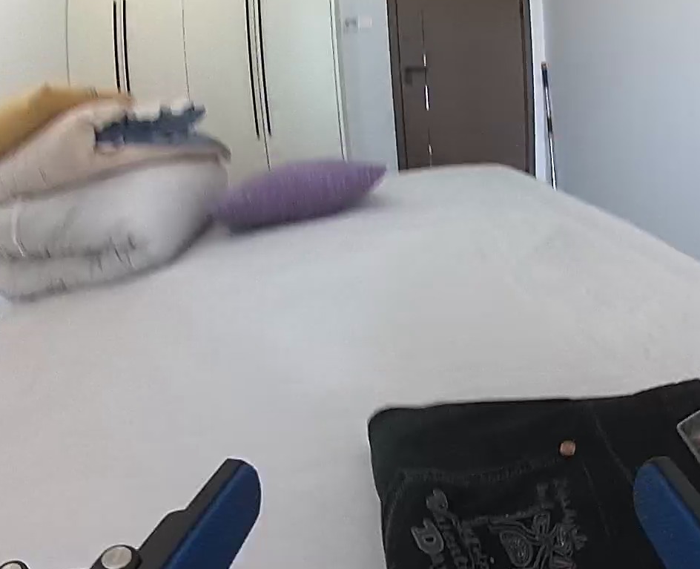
1. Which object lies further away from the lens, the surface at (351, 312) or the surface at (390, 225)?
surface at (390, 225)
2. Quick one: depth of the surface at (629, 269) in cm? Digits only.
58.9
3. What's the depth of the surface at (658, 513) in this frame in cm? Digits only.
7.8
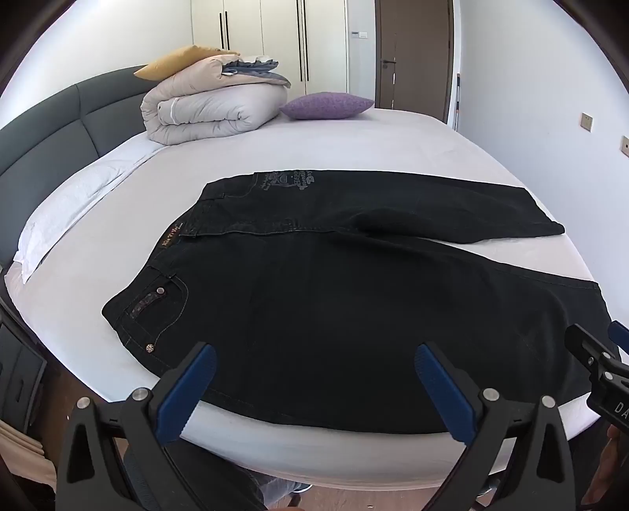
4. Which object lies further away from the lens, the surface at (391, 254) or the surface at (501, 143)?
surface at (501, 143)
5. Quick one: depth of the surface at (358, 117) in cm? Digits only.
88.1
6. What's the depth of the surface at (167, 114) in this frame in cm? Digits only.
74.6
